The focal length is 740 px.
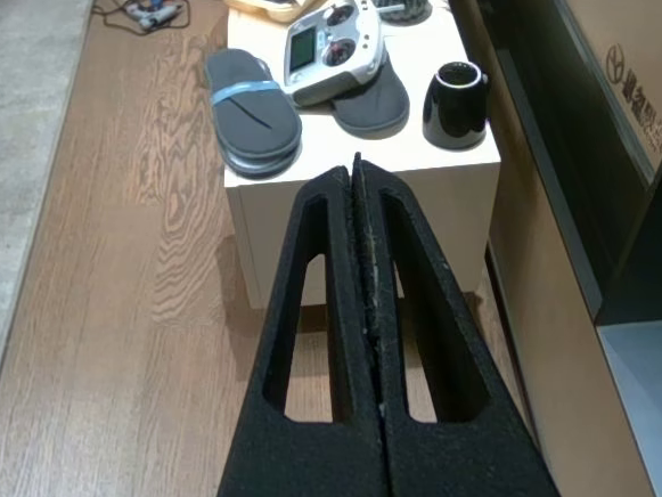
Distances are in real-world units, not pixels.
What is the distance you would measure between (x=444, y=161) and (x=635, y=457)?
1.433 ft

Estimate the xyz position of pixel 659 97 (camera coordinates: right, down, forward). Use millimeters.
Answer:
(313, -147, 715)

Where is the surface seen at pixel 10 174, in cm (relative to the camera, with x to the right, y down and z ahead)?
(-71.6, -16.6, 158.2)

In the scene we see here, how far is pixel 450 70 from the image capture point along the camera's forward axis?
99.7cm

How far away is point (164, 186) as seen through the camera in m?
1.547

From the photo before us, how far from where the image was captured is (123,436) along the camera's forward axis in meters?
1.195

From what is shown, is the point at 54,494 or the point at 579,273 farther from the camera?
the point at 54,494

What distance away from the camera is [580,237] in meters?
0.927

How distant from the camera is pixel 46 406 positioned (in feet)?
4.045

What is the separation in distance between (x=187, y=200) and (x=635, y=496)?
1.020 metres

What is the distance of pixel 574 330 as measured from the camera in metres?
0.948

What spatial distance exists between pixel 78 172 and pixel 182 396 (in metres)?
0.623

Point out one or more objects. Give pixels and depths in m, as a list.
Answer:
- floor [109, 319]: 1.337 m

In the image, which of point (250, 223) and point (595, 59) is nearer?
point (595, 59)

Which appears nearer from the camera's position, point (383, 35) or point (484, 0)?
point (383, 35)

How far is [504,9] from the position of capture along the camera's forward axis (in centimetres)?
112.9

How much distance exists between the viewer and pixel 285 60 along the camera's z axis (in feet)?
3.601

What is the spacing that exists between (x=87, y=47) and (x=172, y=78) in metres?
0.289
